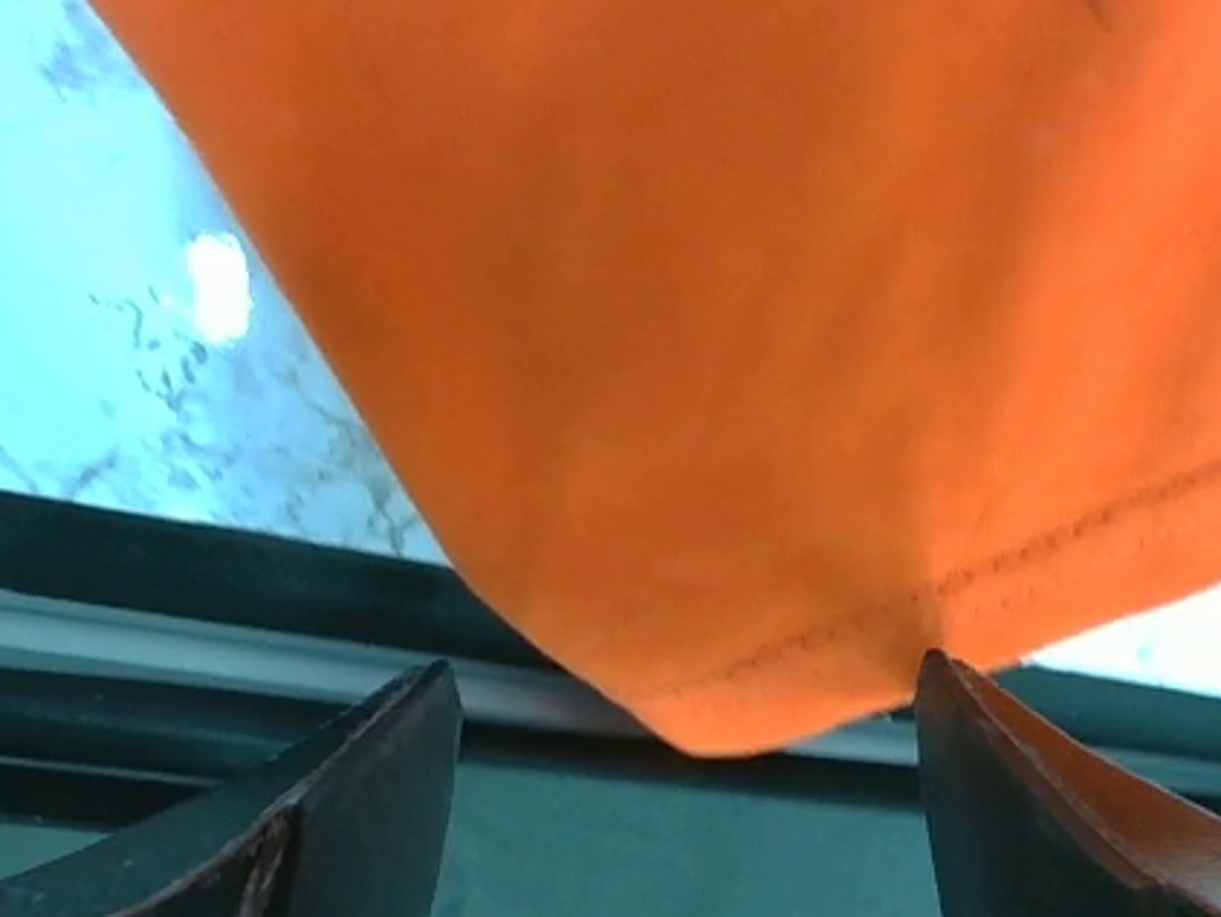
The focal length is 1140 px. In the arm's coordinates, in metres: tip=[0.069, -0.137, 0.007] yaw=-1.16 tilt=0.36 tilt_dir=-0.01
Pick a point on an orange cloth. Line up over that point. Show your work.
Orange cloth: at (831, 267)
Where the gripper would land: (675, 685)
Gap right in the image ≈ 0.017 m
Gap up in the image ≈ 0.057 m
Image right, in the arm's axes = (cos(yaw), sin(yaw)) = (cos(-1.16), sin(-1.16)) = (0.399, -0.917)
Image up, in the arm's axes = (-sin(yaw), cos(yaw)) = (0.917, 0.399)
Move = gap right × image right + gap up × image up = 0.017 × (0.399, -0.917) + 0.057 × (0.917, 0.399) = (0.059, 0.007) m
New position = tip + move = (0.069, -0.137) + (0.059, 0.007) = (0.128, -0.130) m
Distance to move = √(0.059² + 0.007²) = 0.059 m
Lined up before moving (within 0.02 m)? 0.059 ≥ 0.02, so no
